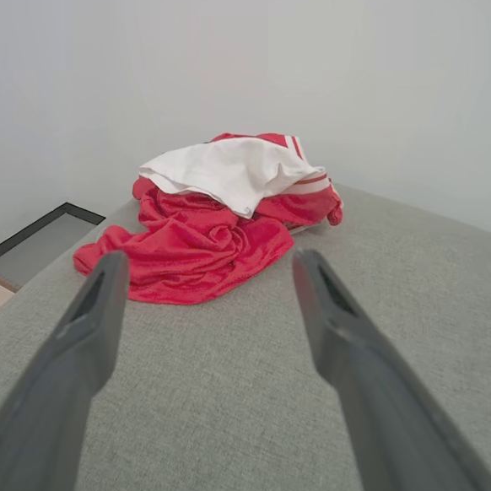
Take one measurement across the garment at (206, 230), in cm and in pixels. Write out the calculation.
True size ~ 12.2 cm
Endpoints: (167, 166), (240, 284)
Size in pixels = sqrt((240 - 167)**2 + (284 - 166)**2) = 139 px
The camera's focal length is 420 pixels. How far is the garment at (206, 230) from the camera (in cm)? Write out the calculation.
Depth = focal length * true size / size in pixels = 420 * 12.2 / 139 = 36.9 cm
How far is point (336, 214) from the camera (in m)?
0.387
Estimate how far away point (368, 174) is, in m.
0.694
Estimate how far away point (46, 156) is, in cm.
88.8
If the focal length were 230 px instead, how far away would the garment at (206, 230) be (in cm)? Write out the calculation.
Depth = focal length * true size / size in pixels = 230 * 12.2 / 139 = 20.2 cm
